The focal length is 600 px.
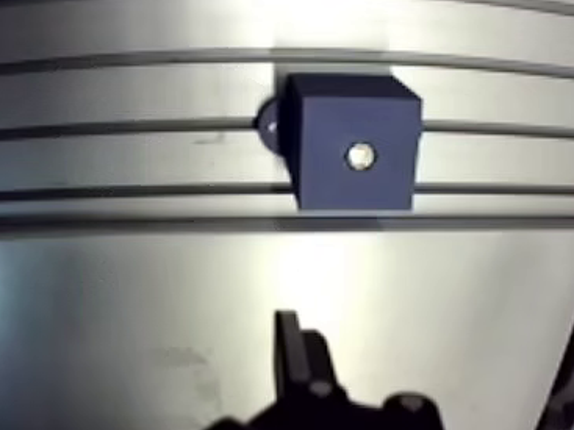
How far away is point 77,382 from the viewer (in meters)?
0.493

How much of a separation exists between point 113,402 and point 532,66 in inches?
17.91

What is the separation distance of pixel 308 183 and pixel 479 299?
0.219 metres

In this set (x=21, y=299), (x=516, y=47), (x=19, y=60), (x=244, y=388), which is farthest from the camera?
(x=244, y=388)

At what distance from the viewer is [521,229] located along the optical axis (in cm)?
47.0

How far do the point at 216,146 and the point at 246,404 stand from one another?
23.7 centimetres

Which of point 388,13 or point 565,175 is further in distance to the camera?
point 565,175

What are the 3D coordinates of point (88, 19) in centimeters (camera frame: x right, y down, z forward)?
(-13.3, -13.6, 37.9)

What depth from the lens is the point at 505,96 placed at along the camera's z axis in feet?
1.412

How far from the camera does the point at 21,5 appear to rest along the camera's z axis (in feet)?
1.207

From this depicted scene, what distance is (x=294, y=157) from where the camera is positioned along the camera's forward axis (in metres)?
0.384

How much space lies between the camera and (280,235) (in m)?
0.451

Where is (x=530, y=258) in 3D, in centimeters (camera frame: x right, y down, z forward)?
(20.9, 3.5, 48.2)

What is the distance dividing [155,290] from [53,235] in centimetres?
9.1

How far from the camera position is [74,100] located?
402 mm

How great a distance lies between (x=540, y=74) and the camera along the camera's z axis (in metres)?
0.429

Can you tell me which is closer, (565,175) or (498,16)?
(498,16)

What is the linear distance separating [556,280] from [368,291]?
0.175 meters

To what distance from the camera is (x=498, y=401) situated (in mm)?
552

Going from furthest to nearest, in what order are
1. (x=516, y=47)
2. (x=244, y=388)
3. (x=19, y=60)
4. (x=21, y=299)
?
(x=244, y=388) > (x=21, y=299) > (x=516, y=47) > (x=19, y=60)

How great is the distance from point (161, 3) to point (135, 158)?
0.115 meters

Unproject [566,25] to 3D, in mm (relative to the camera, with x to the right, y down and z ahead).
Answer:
(217, -147, 410)

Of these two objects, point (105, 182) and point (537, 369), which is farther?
point (537, 369)
